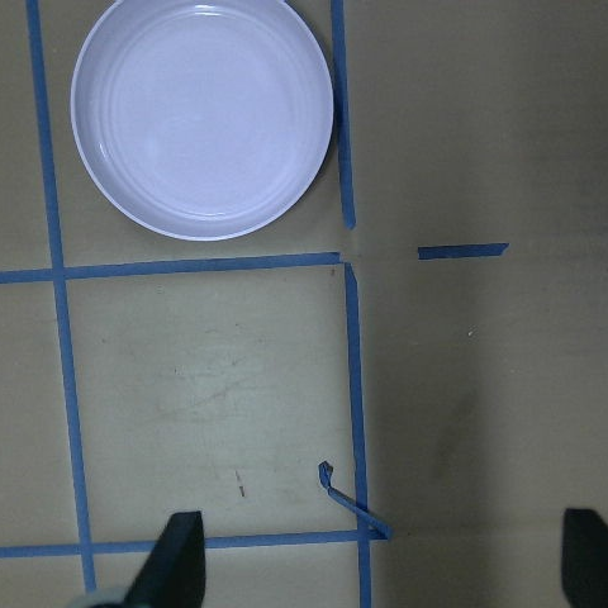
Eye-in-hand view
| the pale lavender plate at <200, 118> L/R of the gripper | Left. |
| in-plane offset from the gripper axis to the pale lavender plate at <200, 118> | Left 12 cm; up 17 cm. |
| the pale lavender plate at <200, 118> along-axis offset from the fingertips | 32 cm. |
